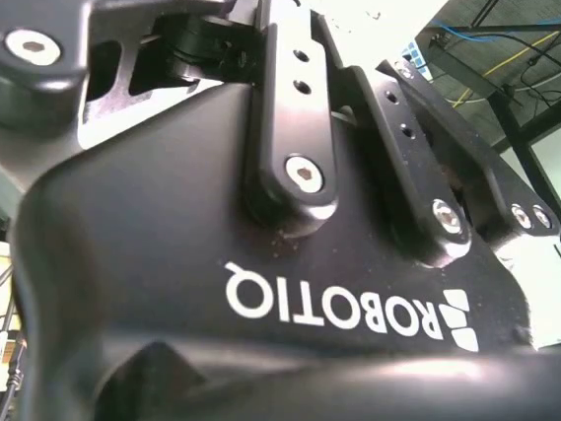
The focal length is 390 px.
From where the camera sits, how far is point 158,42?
0.418 feet

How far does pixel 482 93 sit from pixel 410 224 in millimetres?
1374

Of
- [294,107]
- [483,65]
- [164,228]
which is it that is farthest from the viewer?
[483,65]

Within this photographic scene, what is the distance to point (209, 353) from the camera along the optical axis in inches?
2.39

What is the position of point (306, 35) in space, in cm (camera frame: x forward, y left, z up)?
(12.6, -0.8, 5.7)

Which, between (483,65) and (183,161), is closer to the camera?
(183,161)

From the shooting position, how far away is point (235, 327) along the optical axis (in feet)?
0.21

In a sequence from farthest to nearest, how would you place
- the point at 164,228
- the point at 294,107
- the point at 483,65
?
the point at 483,65
the point at 294,107
the point at 164,228

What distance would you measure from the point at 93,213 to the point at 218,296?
0.03 m

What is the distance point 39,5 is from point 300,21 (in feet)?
0.26

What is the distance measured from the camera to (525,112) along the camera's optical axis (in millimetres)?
1321

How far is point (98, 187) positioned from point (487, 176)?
11.2cm

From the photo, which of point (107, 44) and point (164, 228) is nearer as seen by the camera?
point (164, 228)

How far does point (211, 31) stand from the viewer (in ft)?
0.42

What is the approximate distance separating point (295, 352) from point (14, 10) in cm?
8.4

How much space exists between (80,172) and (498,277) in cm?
10.1

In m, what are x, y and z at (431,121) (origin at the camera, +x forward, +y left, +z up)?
(0.133, -0.051, 0.030)

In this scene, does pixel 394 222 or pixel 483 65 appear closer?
pixel 394 222

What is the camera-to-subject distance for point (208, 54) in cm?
13.4

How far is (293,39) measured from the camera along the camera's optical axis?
12.0 centimetres

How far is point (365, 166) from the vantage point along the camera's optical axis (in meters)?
0.11

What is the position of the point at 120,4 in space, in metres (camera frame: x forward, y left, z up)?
(0.092, 0.038, 0.049)

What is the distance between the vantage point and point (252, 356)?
0.06 m
